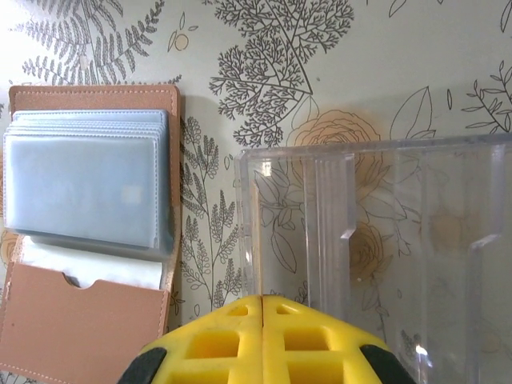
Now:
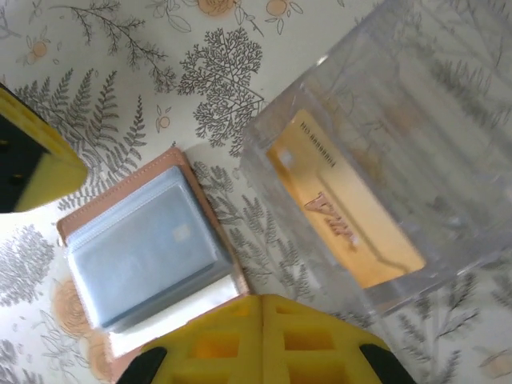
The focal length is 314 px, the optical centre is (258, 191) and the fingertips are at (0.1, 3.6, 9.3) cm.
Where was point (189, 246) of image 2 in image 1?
[133, 213]
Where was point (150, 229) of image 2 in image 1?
[101, 167]
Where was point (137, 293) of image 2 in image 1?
[59, 224]
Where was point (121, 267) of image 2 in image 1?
[55, 187]
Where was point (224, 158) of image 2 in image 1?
[225, 135]
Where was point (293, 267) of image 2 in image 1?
[229, 294]
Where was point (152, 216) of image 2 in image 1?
[110, 154]
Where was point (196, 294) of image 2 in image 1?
[119, 259]
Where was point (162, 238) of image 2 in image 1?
[109, 187]
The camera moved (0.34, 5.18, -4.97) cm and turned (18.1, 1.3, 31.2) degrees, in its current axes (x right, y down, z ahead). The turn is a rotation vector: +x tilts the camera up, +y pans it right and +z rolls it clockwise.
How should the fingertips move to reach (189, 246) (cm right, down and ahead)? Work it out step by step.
In image 1: (133, 213)
Lens distortion: small
Without the rotation = (133, 213) rotated by (-18.1, -1.3, -31.2) degrees = (172, 388)
Shift in y = 388 - 246 = 142 px
Pixels from centre = 388 - 191 = 197 px
Depth = (focal length * move down - pixels from centre * move ahead) / shift = (314 * 5.18 - 197 * (-4.97)) / 142 = (1626.52 - (-979.09)) / 142 = 2605.61 / 142 = 18.3 cm
Right of the camera = (x - centre x) * depth / focal length = (189 - 258) * 18.3 / 314 = -4.0 cm
Down from the camera = (y - centre y) * depth / focal length = (246 - 191) * 18.3 / 314 = 3.2 cm
From the fingertips = (right, down, depth) - fingertips = (-4.0, 3.2, 18.3) - (0.1, 3.6, 9.3) = (-4.1, -0.4, 9.0) cm
Between the fingers? no
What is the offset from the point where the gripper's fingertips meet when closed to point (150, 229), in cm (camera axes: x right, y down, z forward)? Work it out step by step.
In image 1: (101, 167)
Lens distortion: small
Without the rotation = (101, 167) rotated by (-18.1, -1.3, -31.2) degrees = (120, 359)
Shift in y = 359 - 229 = 130 px
Pixels from centre = 359 - 191 = 168 px
Depth = (focal length * move down - pixels from centre * move ahead) / shift = (314 * 5.18 - 168 * (-4.97)) / 130 = (1626.52 - (-834.96)) / 130 = 2461.48 / 130 = 18.9 cm
Right of the camera = (x - centre x) * depth / focal length = (150 - 258) * 18.9 / 314 = -6.5 cm
Down from the camera = (y - centre y) * depth / focal length = (229 - 191) * 18.9 / 314 = 2.3 cm
From the fingertips = (right, down, depth) - fingertips = (-6.5, 2.3, 18.9) - (0.1, 3.6, 9.3) = (-6.6, -1.3, 9.6) cm
Between the fingers? no
